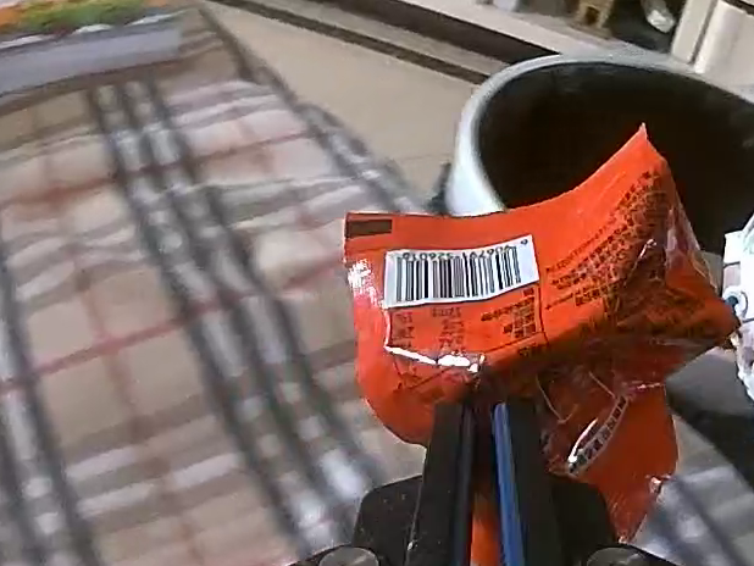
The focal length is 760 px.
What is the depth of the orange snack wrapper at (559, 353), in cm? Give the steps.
Actual size ≈ 6.4 cm
Opposite edges: (371, 411), (723, 303)
Apparent size = sqrt((723 - 371)^2 + (411 - 303)^2) = 368 px
Depth = focal length * actual size / apparent size = 760 * 6.4 / 368 = 13.2 cm
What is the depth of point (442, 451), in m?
0.10
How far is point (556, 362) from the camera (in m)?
0.12
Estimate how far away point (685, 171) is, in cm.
39.0
